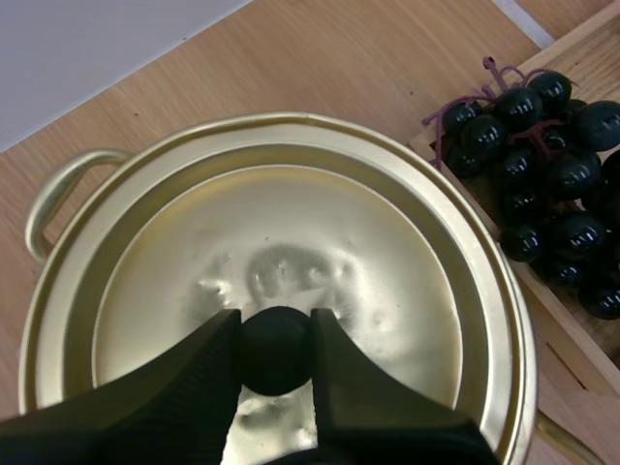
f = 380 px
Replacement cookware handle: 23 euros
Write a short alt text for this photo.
Dark gripper fingers around a round black object over a shiny gold-coloured metal piece, with a bunch of dark grapes nearby.

Going by depth from the camera, is the lid knob at (277, 364) the nearer one relative to point (449, 61)?
yes

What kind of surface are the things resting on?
A light wood-look surface

Camera distance of point (60, 86)? Report lengths in cm.
approximately 23.7 cm

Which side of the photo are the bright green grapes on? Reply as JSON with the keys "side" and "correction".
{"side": "right", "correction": "The grapes are very dark, almost black, not bright green."}

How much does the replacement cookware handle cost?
23 euros

Taking depth into account, what's the distance between point (108, 242) and point (449, 61)? Report lengths in cm.
approximately 22.3 cm

Based on this photo, what's the distance between the lid knob at (277, 364) and point (29, 384)? Report lengths in cm.
approximately 8.4 cm

